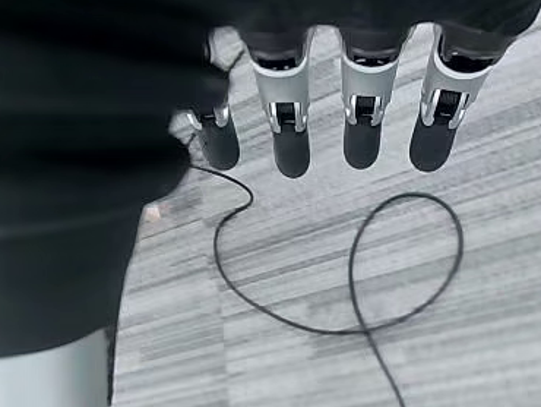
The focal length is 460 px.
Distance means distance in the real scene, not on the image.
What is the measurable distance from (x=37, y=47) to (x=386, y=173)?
66.8 cm

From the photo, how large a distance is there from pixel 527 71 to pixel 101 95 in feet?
2.323

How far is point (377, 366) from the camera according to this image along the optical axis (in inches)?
23.46

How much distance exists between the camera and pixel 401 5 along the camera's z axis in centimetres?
8.5

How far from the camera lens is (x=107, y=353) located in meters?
0.072

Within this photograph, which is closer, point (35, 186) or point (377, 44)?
point (35, 186)

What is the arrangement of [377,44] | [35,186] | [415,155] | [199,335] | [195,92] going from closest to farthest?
[35,186] < [195,92] < [377,44] < [415,155] < [199,335]

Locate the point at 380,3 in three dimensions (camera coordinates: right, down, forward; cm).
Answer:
(1.9, -3.4, 8.5)

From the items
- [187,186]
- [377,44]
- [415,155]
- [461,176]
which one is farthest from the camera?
[187,186]

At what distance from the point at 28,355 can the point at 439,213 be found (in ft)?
2.067

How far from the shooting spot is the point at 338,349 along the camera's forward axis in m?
0.629

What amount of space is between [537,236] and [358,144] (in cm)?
47.7

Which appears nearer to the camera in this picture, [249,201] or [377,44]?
[377,44]

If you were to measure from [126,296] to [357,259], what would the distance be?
448 millimetres

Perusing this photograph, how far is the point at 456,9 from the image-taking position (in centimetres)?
8.8

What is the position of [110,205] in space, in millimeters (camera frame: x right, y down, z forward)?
(-21, 0, 60)

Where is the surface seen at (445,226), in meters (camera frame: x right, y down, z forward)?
(0.233, 0.032, 0.619)

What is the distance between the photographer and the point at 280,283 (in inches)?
27.81

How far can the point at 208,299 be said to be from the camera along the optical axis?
2.492 feet

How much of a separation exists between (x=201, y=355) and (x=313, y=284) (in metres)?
0.224

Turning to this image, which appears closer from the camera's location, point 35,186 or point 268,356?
point 35,186

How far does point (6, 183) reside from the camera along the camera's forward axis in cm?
4.9

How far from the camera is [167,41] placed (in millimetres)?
64
